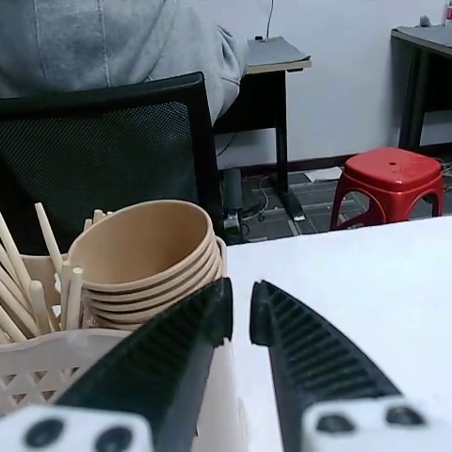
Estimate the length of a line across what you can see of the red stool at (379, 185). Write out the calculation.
Real size: about 33.3 cm
Edge pixels: (336, 191), (442, 178)
Size in pixels = sqrt((442 - 336)^2 + (191 - 178)^2) = 107 px
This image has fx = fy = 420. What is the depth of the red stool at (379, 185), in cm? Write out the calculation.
Distance from the camera = focal length * real size / size in pixels = 420 * 33.3 / 107 = 130.7 cm
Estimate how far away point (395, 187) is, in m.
1.285
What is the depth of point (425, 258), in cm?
48.3
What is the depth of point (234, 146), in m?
2.111
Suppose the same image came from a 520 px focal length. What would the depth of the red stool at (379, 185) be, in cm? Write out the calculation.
Distance from the camera = focal length * real size / size in pixels = 520 * 33.3 / 107 = 161.8 cm
